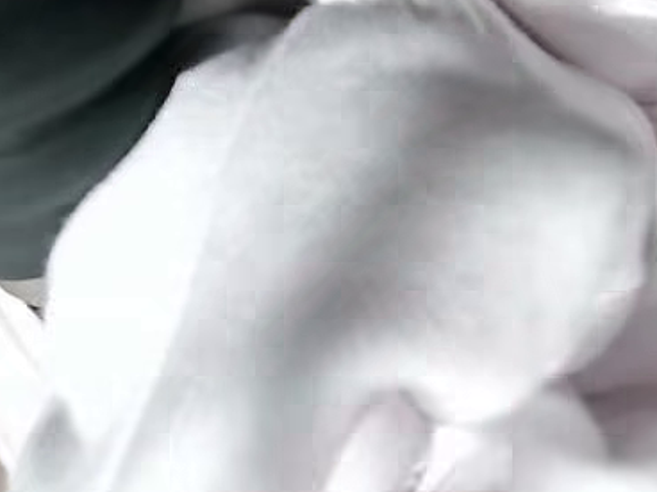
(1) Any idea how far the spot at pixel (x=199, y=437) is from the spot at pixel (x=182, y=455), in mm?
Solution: 3
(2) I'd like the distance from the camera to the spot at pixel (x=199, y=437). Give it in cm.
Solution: 6.2
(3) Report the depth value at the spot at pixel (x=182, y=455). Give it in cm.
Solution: 6.1
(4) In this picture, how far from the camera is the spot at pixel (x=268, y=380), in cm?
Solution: 6.4
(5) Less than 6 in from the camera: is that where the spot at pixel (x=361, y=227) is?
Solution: Yep.
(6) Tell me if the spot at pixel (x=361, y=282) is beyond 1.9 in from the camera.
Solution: Yep.
